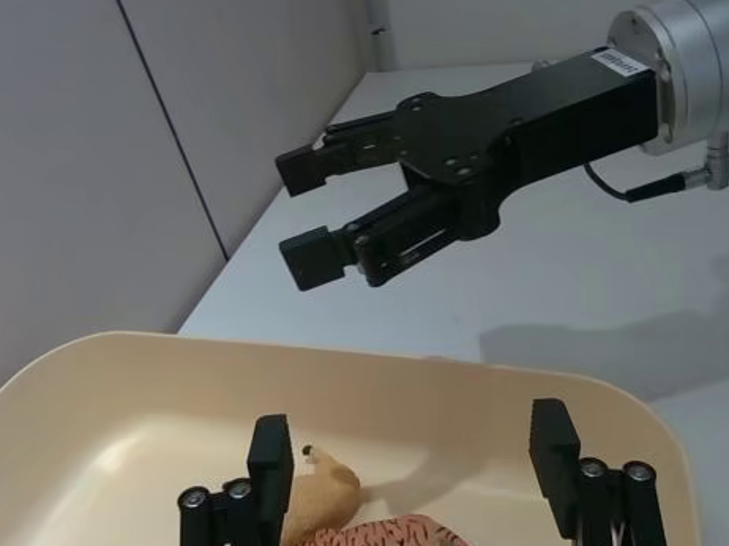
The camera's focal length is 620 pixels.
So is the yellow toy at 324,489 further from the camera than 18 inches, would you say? nope
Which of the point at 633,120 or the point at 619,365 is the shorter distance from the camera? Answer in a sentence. The point at 633,120 is closest.
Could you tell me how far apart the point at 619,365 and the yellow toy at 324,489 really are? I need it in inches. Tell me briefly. 8.2 inches
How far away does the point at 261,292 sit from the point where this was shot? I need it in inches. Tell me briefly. Maybe 20.7 inches.
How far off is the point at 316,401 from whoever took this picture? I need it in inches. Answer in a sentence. The depth is 13.6 inches.
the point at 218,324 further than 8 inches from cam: yep
